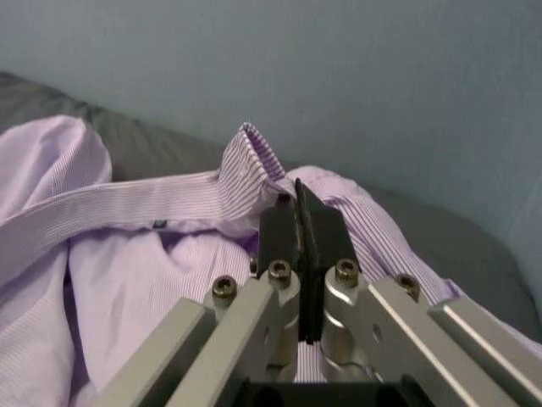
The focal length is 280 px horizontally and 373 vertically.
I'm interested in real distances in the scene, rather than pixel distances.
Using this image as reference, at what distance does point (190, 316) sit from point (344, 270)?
51mm

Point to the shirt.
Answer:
(152, 204)

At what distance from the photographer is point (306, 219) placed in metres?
0.121

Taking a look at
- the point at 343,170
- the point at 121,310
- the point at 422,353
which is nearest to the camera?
the point at 422,353

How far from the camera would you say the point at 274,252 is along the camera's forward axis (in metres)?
0.106

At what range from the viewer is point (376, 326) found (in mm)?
77

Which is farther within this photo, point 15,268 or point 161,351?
point 15,268

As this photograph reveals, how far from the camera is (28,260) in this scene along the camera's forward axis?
243 mm

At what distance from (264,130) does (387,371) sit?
487 millimetres

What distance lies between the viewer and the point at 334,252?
104mm

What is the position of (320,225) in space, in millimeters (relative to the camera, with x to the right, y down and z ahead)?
(22, 6, 116)

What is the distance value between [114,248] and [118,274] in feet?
0.083

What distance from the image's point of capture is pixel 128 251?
0.856 feet

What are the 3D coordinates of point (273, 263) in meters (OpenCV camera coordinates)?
(0.002, 0.015, 0.096)

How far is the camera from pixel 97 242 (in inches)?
10.38

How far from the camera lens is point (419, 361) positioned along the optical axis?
62 mm

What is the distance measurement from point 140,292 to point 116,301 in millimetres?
20
